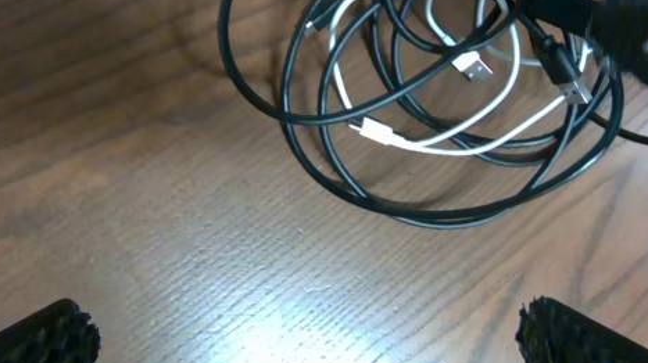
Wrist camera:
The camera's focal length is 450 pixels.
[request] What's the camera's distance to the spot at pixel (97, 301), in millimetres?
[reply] Around 196 millimetres
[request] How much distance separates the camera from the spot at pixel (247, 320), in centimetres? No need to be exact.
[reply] Around 22 centimetres
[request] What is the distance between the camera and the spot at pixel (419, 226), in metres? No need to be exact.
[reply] Around 0.25 metres
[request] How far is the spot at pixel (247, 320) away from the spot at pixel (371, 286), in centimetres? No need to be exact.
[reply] Around 7 centimetres
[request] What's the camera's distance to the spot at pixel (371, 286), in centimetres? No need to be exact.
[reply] Around 24 centimetres
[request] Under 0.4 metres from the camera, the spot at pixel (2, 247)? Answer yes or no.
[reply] Yes
